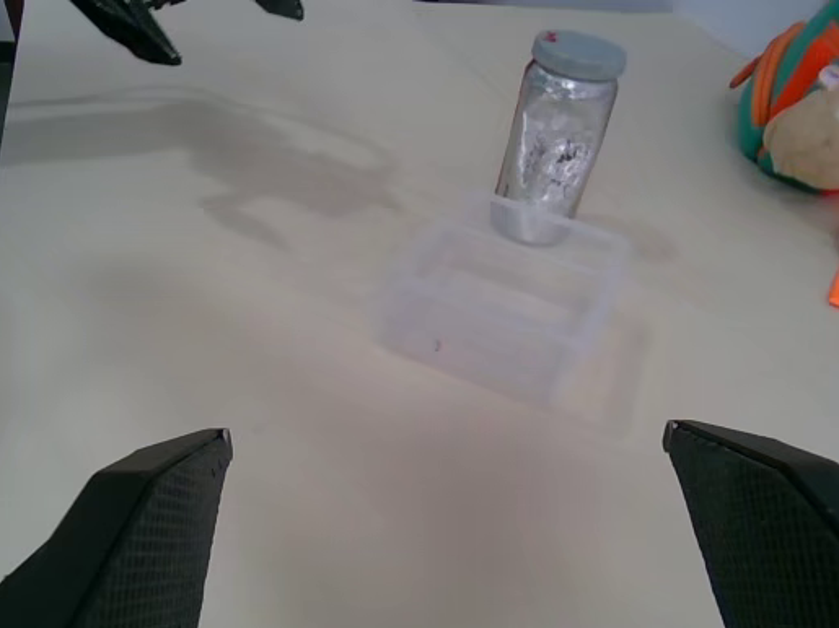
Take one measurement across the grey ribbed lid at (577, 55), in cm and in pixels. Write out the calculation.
True size ≈ 4.9 cm
Endpoints: (535, 45), (624, 67)
Size in pixels = √((624 − 535)² + (67 − 45)²) = 92 px
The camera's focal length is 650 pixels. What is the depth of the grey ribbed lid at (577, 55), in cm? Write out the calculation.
Distance = focal length × true size / size in pixels = 650 × 4.9 / 92 = 34.6 cm
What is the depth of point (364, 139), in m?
0.470
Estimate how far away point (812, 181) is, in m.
0.464
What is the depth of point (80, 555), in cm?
6.3
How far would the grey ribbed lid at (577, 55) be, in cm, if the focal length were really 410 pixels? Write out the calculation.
Distance = focal length × true size / size in pixels = 410 × 4.9 / 92 = 21.8 cm
